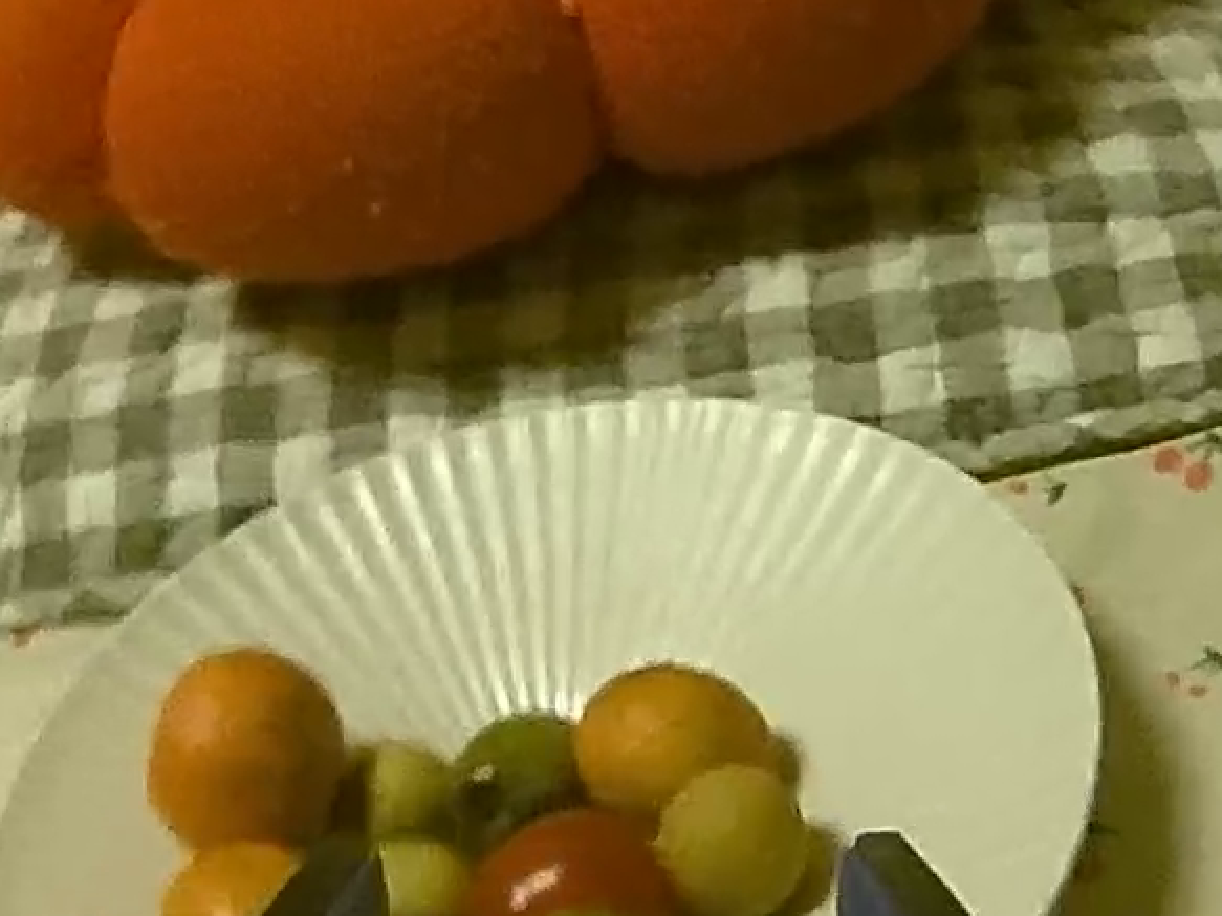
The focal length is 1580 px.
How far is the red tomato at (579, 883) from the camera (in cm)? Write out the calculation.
True size ~ 3.5 cm
Edges: (475, 878), (676, 888)
Size in pixels = sqrt((676 - 475)**2 + (888 - 878)**2) = 201 px
Depth = focal length * true size / size in pixels = 1580 * 3.5 / 201 = 27.5 cm
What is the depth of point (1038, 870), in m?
0.23
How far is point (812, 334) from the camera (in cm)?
37.0
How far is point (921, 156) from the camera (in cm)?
39.7
